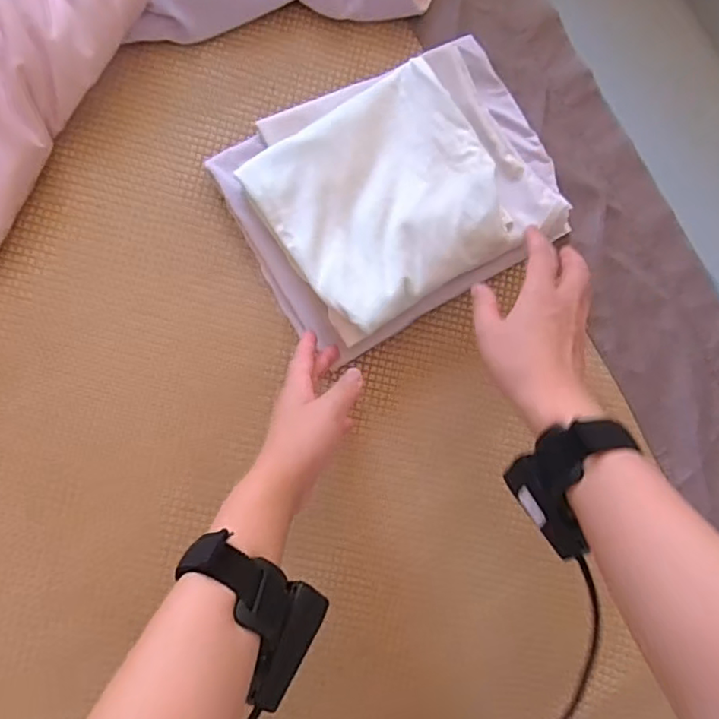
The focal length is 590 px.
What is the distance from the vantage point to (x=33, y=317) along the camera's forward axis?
1.548 feet

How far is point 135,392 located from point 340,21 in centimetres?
37.1

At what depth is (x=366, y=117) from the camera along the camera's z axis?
478 millimetres

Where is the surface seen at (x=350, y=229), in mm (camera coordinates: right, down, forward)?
(-7, -103, 473)

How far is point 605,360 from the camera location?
53.8 cm

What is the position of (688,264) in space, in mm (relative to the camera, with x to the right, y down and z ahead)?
(304, -87, 547)

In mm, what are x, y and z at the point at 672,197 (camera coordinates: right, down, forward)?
(778, -404, 1475)

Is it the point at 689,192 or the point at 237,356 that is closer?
the point at 237,356

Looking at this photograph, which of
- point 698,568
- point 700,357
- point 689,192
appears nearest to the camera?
point 698,568

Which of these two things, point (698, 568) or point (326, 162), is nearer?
point (698, 568)

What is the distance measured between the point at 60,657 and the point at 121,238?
1.084ft

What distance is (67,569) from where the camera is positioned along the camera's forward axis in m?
0.464

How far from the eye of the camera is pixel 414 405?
0.502 m

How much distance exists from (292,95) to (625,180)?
31.5cm

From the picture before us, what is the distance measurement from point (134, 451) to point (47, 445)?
0.066m

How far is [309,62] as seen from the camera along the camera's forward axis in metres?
0.528

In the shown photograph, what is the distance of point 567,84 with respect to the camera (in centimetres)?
56.0

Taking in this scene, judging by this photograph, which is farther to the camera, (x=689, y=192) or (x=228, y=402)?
(x=689, y=192)

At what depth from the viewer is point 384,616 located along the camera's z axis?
0.489 meters

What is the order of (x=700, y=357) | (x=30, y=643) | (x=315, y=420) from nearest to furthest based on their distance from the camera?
(x=315, y=420), (x=30, y=643), (x=700, y=357)

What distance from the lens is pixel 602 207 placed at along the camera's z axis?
543 millimetres

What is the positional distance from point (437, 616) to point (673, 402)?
279 mm

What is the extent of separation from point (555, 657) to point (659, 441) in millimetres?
204
